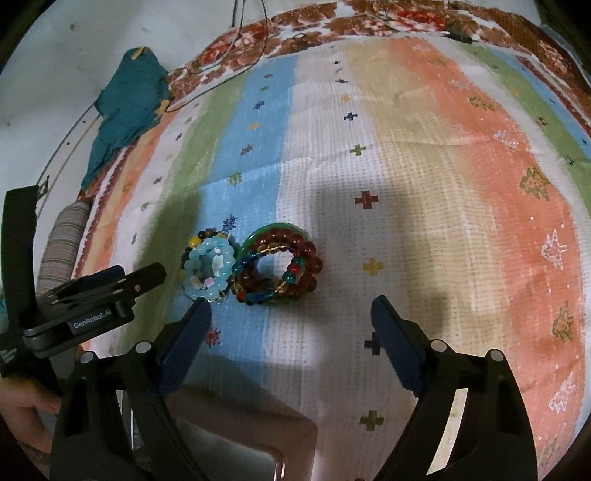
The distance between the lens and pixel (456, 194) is 6.1 inches.
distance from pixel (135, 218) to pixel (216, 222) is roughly 8.0 inches
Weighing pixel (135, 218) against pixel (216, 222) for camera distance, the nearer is pixel (216, 222).
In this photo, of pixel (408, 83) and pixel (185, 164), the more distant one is pixel (185, 164).
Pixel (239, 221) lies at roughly 9.1 inches from the camera.
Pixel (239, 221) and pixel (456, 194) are 8.3 inches apart.
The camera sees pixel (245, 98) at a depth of 14.2 inches.
